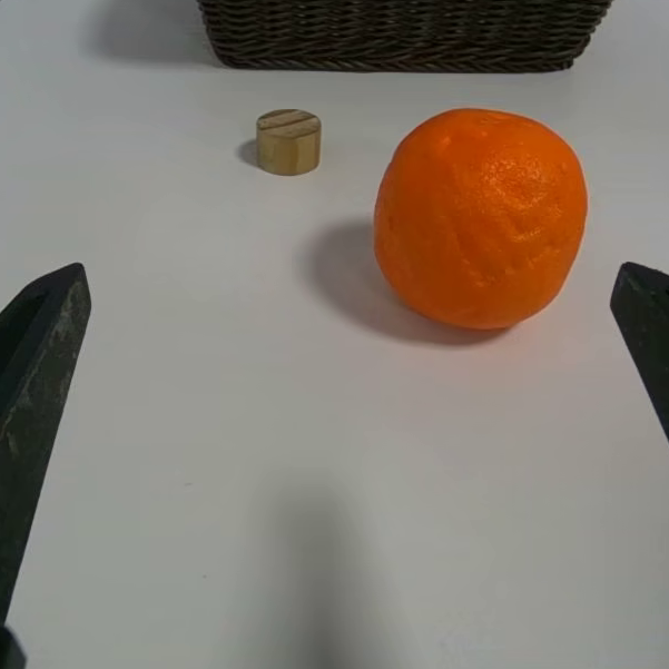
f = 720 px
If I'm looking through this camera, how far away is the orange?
About 228mm.
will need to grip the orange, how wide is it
About 70mm, judging by the image.
